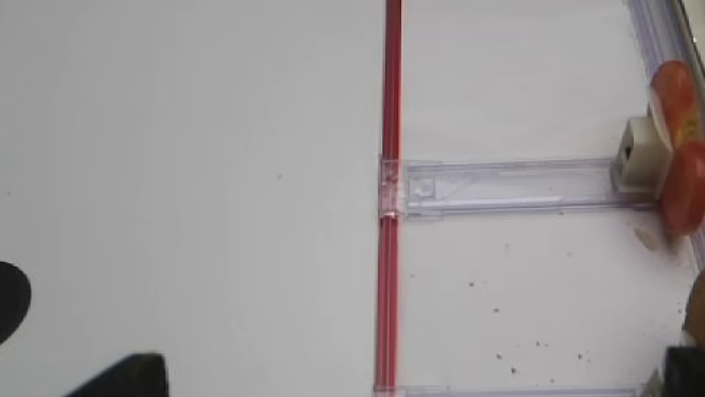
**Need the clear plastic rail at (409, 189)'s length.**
I'd say 5 inches.

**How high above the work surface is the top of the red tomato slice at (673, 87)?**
Its top is 2 inches up.

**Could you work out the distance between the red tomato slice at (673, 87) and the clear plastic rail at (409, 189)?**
About 6 inches, straight-line.

